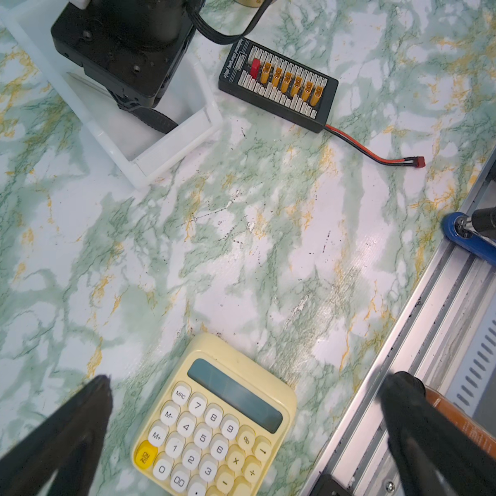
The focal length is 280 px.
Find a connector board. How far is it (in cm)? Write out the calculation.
Position in the image: (262, 76)
Opposite edges: (226, 60), (330, 108)
Size in pixels = √((330 - 226)² + (108 - 60)²) = 115 px
Actual size ≈ 14.2 cm
Depth = focal length · actual size / size in pixels = 280 · 14.2 / 115 = 34.6 cm
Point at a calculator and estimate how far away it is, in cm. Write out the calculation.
Position in the image: (215, 428)
Opposite edges: (157, 396), (273, 457)
Size in pixels = √((273 - 157)² + (457 - 396)²) = 131 px
Actual size ≈ 12.4 cm
Depth = focal length · actual size / size in pixels = 280 · 12.4 / 131 = 26.5 cm
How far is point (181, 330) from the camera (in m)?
0.300
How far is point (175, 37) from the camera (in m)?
0.178
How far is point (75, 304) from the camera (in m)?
0.291
